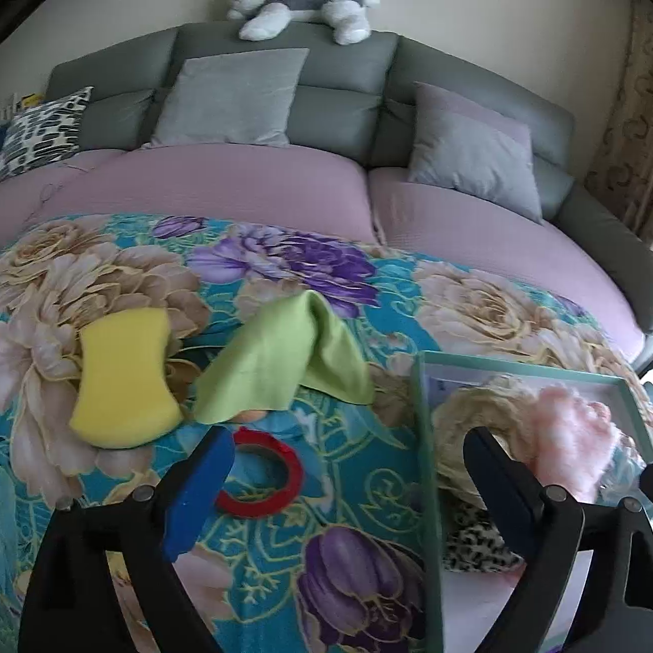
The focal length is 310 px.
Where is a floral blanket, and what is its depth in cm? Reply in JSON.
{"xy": [327, 572], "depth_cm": 14.2}
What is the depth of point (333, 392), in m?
0.221
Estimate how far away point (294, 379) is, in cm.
20.3
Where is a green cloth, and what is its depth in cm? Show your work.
Location: (293, 343)
Edges: (271, 303), (285, 409)
Apparent span = √((285 − 271)² + (409 − 303)²) = 107 px
Physical span ≈ 7.0 cm
Distance = focal length × physical span / apparent span = 310 × 7.0 / 107 = 20.3 cm
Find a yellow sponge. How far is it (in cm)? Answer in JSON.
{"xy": [126, 407], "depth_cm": 14.6}
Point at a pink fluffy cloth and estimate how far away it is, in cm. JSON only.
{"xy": [567, 443], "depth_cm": 14.8}
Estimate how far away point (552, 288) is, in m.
0.460
